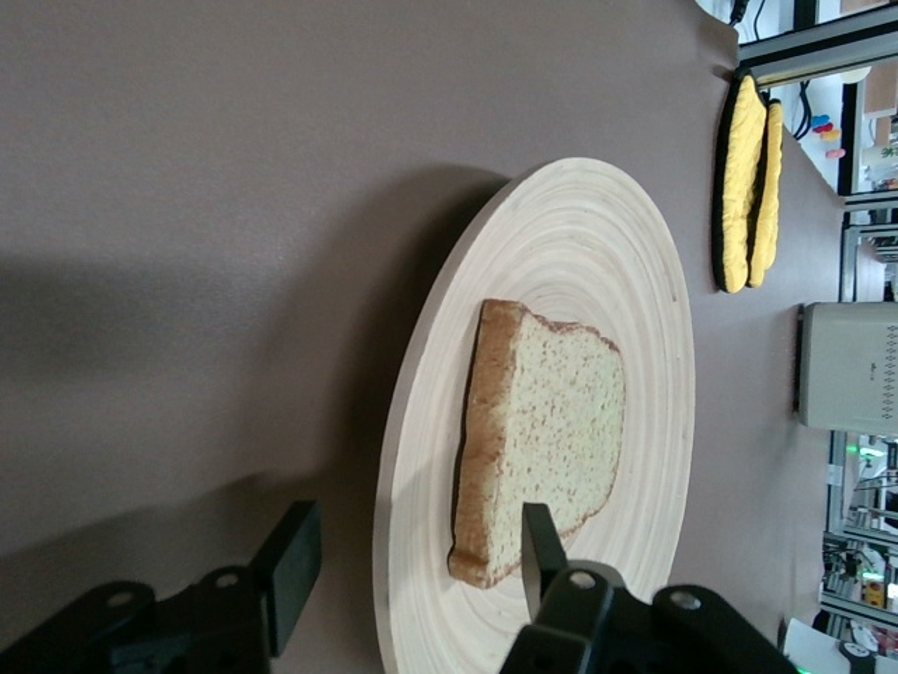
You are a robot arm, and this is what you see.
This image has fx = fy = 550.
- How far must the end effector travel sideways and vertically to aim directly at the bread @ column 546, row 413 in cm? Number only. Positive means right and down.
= [+5.3, -2.2]
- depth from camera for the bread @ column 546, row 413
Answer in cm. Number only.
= 25.3
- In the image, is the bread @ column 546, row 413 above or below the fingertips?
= above
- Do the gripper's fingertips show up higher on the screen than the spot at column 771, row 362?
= no
